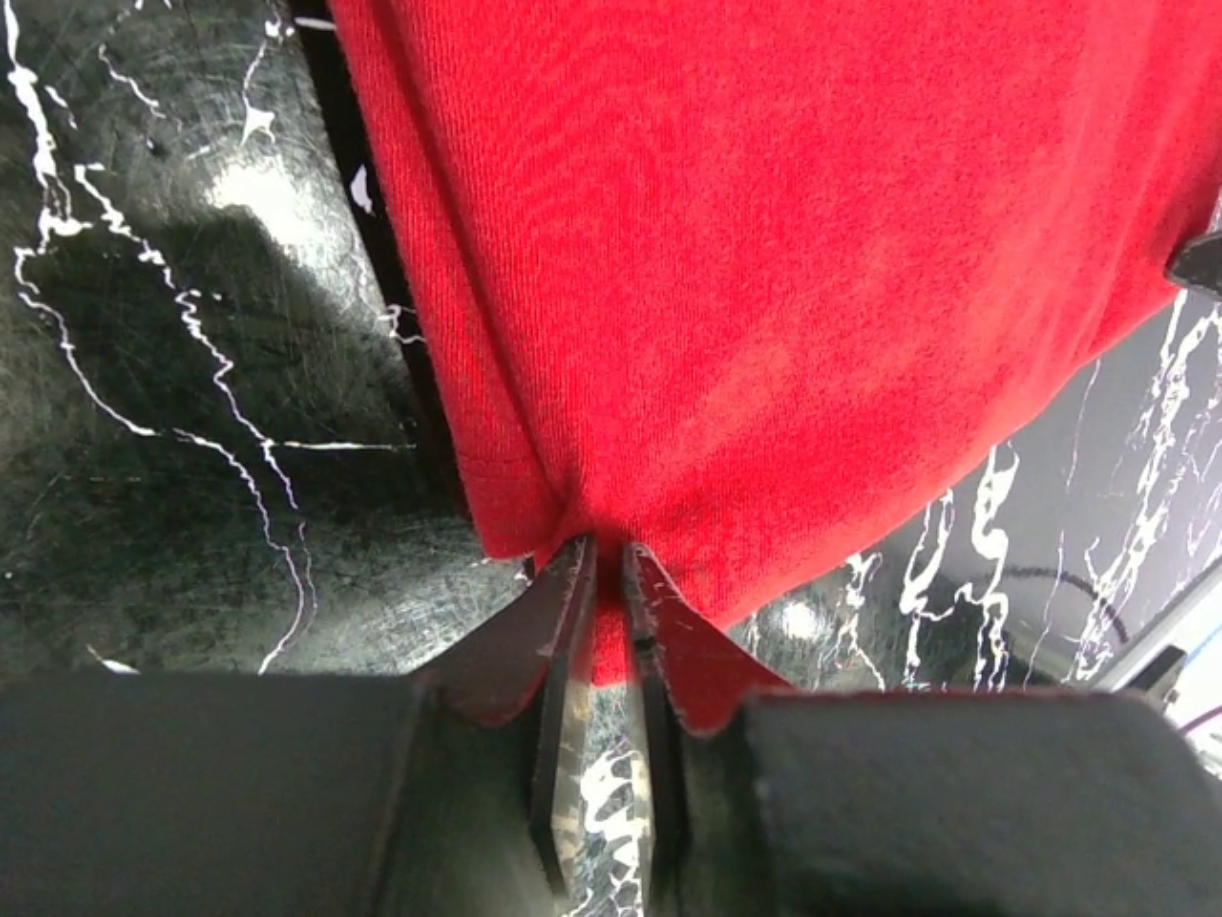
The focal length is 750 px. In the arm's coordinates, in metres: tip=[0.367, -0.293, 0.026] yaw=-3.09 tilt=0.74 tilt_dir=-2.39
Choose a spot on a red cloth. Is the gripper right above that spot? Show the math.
Red cloth: at (753, 258)
Going straight down, the gripper lands at: (604, 562)
Offset right in the picture ≈ 0.033 m
Offset up in the picture ≈ 0.056 m
Picture right, in the arm's axes = (cos(yaw), sin(yaw)) = (cos(-3.09), sin(-3.09)) = (-0.999, -0.052)
Picture up, in the arm's axes = (-sin(yaw), cos(yaw)) = (0.052, -0.999)
Move = offset right · picture right + offset up · picture up = 0.033 · (-0.999, -0.052) + 0.056 · (0.052, -0.999) = (-0.030, -0.058) m
New position = tip + move = (0.367, -0.293) + (-0.030, -0.058) = (0.337, -0.351) m
Distance to move = √((-0.030)² + (-0.058)²) = 0.065 m
Lined up (within 0.02 m)? 0.065 ≥ 0.02, so no
